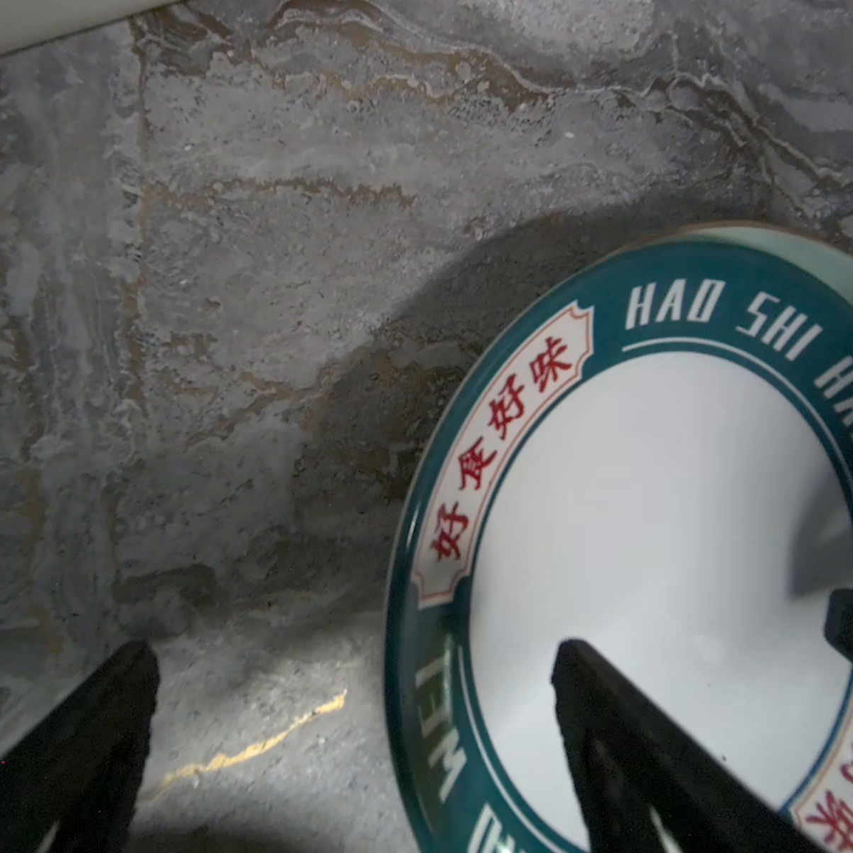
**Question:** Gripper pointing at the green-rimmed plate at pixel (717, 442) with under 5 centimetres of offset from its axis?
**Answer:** No.

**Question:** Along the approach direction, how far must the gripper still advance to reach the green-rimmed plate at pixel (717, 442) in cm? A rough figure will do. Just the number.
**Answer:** 6

